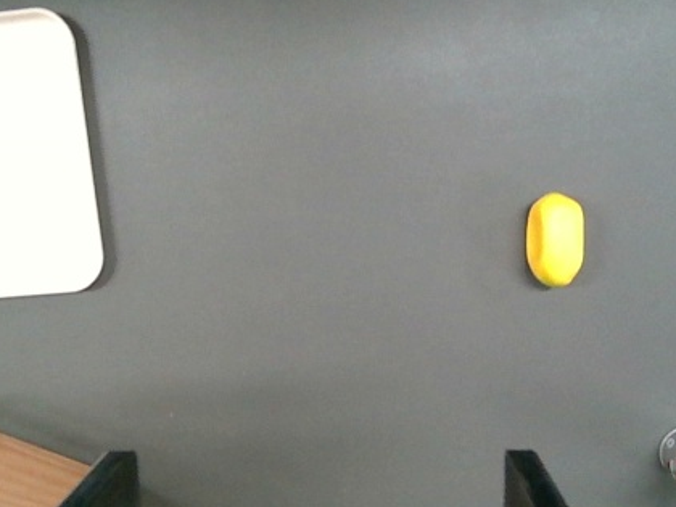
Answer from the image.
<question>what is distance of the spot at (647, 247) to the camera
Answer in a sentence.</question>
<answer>It's roughly 22.7 inches from the lens.</answer>
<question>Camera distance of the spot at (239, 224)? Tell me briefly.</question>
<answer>Maybe 23.6 inches.</answer>
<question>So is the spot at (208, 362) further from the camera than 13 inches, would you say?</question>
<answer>yes</answer>
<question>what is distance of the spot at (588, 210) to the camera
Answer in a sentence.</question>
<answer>The spot at (588, 210) sits about 22.7 inches away.</answer>
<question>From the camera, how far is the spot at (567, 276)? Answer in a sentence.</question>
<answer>It's roughly 21.7 inches from the lens.</answer>
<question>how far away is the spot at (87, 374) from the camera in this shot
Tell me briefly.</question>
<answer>24.6 inches.</answer>
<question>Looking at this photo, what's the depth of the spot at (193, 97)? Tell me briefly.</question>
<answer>About 23.1 inches from the camera.</answer>
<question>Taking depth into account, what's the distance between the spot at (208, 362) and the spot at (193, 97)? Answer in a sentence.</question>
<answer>I'd say 10.1 inches.</answer>
